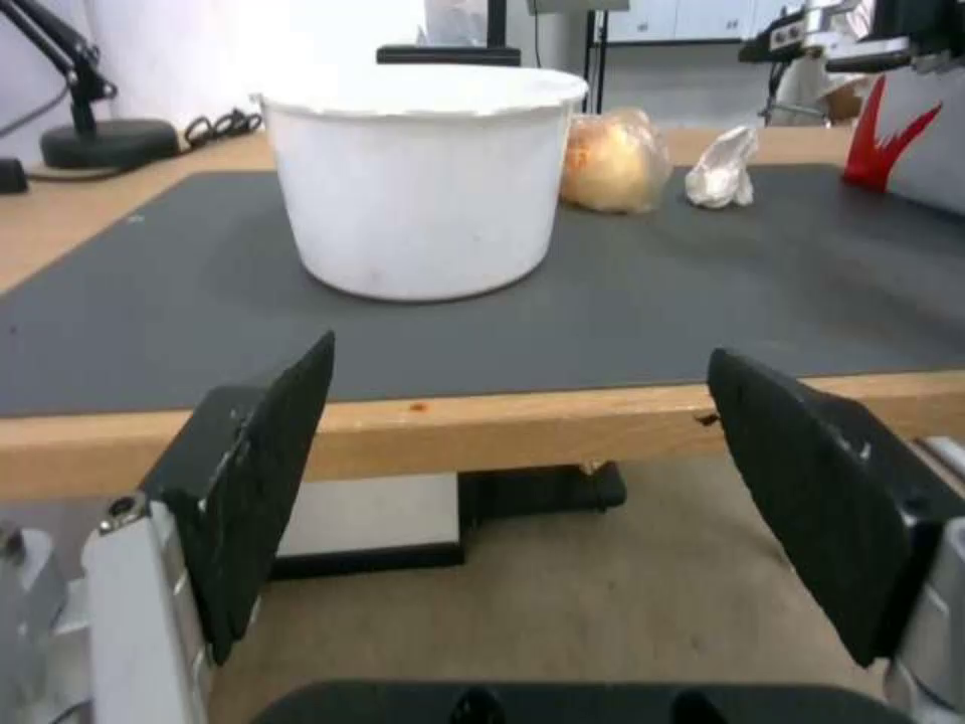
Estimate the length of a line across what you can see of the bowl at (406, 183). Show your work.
Actual span ≈ 18.3 cm
Edge pixels: (279, 183), (559, 183)
Span in the image = 559 − 279 = 280 px
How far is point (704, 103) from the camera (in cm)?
294.6
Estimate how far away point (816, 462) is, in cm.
8.7
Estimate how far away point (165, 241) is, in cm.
39.4
